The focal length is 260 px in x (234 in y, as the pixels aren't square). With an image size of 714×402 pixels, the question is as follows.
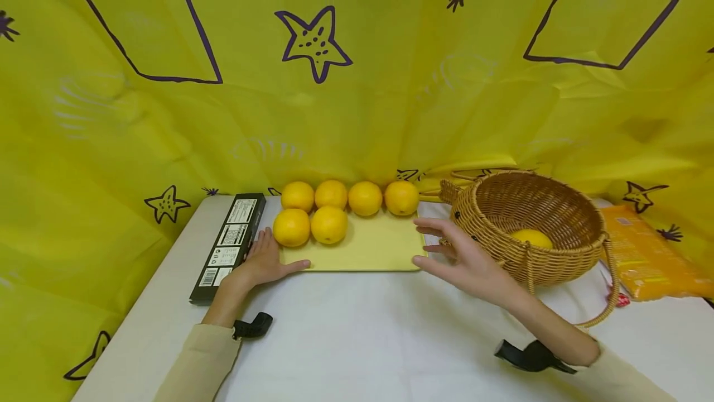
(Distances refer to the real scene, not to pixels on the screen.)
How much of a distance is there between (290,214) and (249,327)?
0.227m

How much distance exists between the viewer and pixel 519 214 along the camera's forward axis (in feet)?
1.894

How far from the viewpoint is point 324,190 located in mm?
583

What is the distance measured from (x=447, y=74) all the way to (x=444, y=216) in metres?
0.318

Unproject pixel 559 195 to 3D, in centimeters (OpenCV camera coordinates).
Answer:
(39.5, -1.3, 50.3)

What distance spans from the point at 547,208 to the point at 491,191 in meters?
0.109

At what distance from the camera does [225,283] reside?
0.423 meters

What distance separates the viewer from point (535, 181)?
1.687 feet

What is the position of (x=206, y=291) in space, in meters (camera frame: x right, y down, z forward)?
(-0.256, 0.175, 0.463)

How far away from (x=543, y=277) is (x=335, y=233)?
0.352 m

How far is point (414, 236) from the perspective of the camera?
56.1 cm

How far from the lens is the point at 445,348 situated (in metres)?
0.412

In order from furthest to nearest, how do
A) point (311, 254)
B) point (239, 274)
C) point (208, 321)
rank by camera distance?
point (311, 254) > point (239, 274) > point (208, 321)

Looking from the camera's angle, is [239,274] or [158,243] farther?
[158,243]

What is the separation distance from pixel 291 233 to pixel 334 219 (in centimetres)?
8.9

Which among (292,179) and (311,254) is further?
(292,179)

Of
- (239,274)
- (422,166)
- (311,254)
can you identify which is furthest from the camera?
(422,166)

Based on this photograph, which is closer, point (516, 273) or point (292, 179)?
point (516, 273)

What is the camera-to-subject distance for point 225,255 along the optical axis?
507 mm

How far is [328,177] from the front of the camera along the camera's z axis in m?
0.594

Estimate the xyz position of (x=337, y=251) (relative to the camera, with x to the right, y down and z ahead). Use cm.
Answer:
(-3.1, 11.4, 54.4)

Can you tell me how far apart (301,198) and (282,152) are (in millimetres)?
115

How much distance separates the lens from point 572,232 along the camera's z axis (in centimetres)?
49.6
